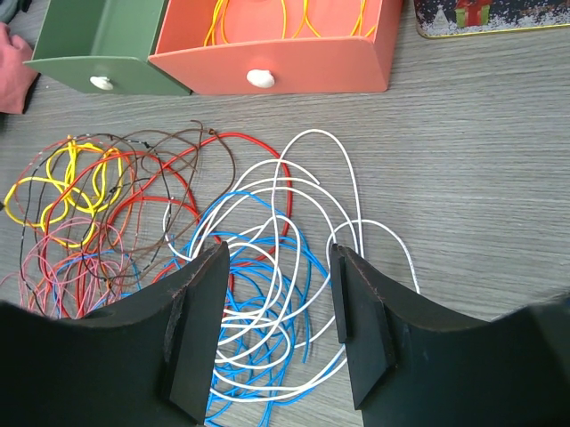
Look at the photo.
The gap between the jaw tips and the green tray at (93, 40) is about 425 millimetres.
